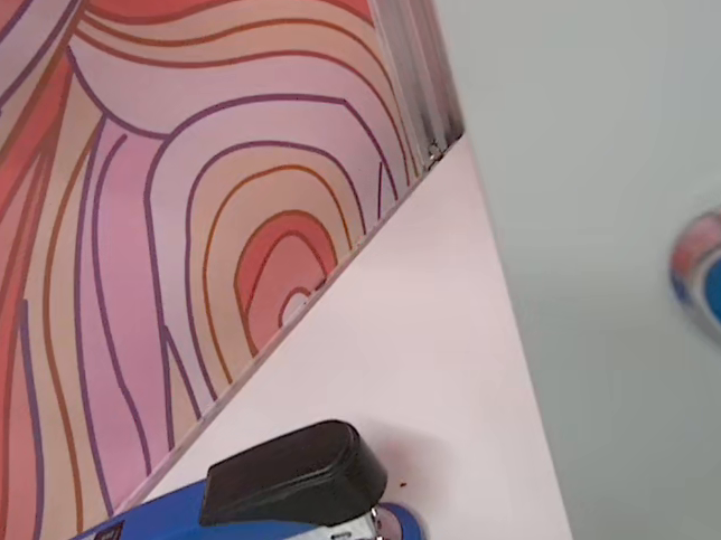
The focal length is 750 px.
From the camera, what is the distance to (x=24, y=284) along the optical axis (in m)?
0.380

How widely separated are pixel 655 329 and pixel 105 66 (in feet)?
1.156

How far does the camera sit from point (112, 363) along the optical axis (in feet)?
1.402

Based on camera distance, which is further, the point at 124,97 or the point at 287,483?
the point at 124,97

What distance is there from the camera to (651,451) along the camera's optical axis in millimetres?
138

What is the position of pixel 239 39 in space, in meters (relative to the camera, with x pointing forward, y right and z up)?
(0.467, -0.078, 0.139)

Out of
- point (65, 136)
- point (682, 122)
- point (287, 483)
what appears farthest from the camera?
point (65, 136)

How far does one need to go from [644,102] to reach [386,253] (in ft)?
1.235

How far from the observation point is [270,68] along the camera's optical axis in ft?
1.611

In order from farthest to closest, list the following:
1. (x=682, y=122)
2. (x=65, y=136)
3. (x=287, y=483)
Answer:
1. (x=65, y=136)
2. (x=287, y=483)
3. (x=682, y=122)

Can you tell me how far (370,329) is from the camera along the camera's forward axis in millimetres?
417

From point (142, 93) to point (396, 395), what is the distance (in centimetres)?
21.2

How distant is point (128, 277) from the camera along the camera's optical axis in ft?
1.402

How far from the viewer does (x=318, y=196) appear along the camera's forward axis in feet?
1.783

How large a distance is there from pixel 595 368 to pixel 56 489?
35.9 cm

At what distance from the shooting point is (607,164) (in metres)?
0.107

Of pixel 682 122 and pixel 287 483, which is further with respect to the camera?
pixel 287 483

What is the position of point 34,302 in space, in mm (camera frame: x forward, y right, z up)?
(387, -171, -14)

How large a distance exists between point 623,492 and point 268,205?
1.255 ft

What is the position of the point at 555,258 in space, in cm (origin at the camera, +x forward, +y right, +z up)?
(12.3, 3.1, 0.2)

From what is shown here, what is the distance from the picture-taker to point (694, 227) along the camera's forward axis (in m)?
0.105

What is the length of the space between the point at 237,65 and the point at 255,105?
0.028 metres
